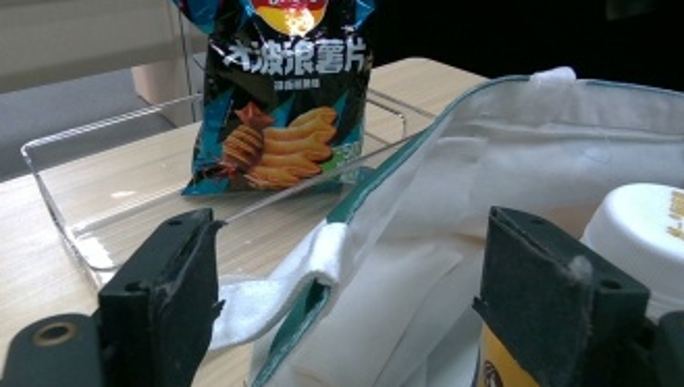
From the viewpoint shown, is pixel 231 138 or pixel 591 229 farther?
pixel 231 138

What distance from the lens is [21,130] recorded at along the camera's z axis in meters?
1.722

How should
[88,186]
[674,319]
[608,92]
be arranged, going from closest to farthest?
[674,319] → [608,92] → [88,186]

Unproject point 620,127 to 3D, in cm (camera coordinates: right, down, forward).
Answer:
(16.2, -3.8, 27.3)

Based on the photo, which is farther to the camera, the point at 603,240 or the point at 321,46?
the point at 321,46

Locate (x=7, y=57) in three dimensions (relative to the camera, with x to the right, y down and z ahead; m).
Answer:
(-0.950, -0.388, 1.221)

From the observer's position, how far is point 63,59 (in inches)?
52.27

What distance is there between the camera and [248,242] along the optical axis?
0.333 meters

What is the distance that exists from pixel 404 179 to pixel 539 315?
102 millimetres

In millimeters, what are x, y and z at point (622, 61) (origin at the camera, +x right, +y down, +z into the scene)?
(537, -254, 901)

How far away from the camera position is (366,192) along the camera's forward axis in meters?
0.164

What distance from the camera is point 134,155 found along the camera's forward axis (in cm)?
42.3

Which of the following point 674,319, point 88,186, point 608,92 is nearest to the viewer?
point 674,319

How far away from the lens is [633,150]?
277 millimetres

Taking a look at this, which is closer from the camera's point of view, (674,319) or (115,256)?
(674,319)

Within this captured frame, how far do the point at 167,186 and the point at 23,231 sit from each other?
11.3cm

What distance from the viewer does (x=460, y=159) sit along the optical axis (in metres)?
0.259

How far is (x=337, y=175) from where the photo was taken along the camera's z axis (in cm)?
33.9

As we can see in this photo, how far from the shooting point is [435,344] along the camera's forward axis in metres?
0.259

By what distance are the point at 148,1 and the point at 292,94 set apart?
137.8 centimetres

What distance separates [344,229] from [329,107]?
19.1cm

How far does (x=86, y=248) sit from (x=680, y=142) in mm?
392

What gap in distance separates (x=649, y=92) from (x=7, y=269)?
1.372 feet
